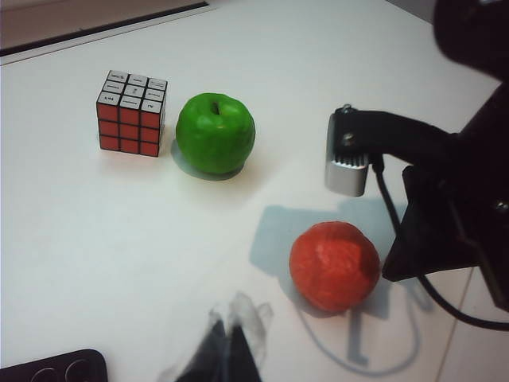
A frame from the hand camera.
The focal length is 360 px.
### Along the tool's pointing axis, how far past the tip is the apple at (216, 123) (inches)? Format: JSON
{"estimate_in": 10}

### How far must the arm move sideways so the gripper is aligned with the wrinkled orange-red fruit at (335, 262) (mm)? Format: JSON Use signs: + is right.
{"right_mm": 63}

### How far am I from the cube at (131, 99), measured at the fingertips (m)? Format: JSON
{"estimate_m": 0.30}

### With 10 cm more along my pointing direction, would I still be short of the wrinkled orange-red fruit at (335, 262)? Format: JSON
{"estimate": true}

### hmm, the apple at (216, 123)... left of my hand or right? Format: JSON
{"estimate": "left"}

